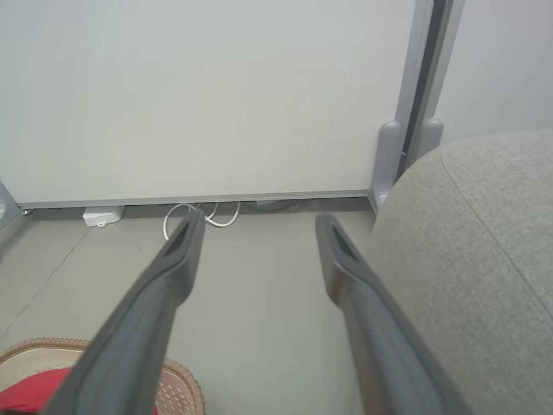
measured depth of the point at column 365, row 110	54.2 centimeters.
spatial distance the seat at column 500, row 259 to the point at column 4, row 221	97.5 centimeters.
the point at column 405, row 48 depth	47.4 centimeters.
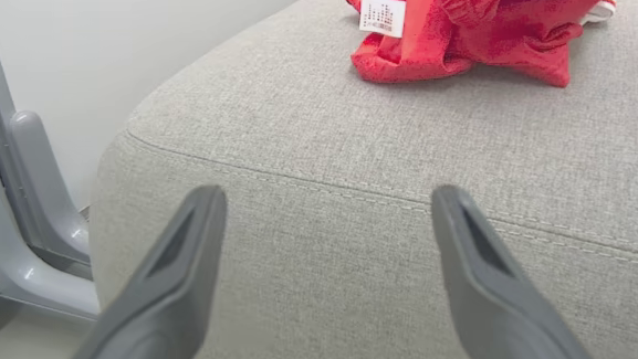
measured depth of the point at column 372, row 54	34.4 centimeters.
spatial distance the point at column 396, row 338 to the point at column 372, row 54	17.5 centimeters.
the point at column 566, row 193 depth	25.8 centimeters.
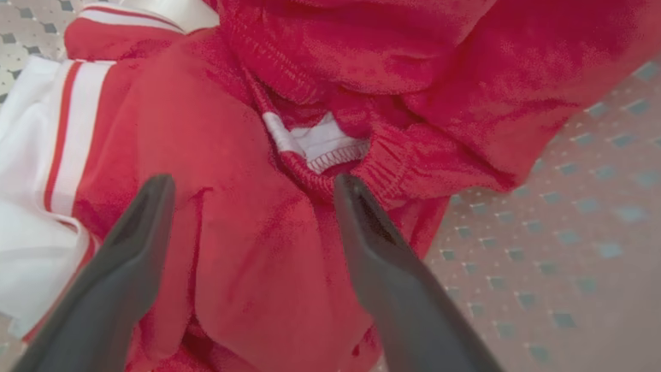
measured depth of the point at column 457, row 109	14.2 centimeters.
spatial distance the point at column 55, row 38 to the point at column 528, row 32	19.4 centimeters.
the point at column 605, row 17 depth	12.2 centimeters.
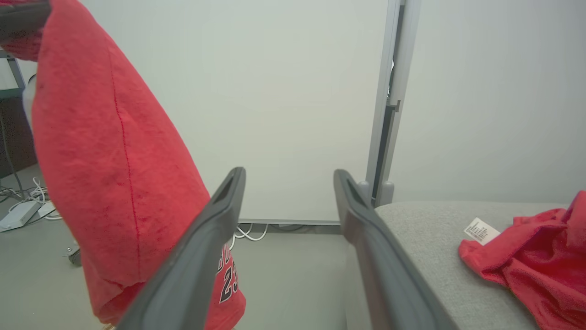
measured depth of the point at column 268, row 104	65.0 centimeters.
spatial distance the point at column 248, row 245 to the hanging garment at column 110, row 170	74.4 centimeters.
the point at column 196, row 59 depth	61.1 centimeters.
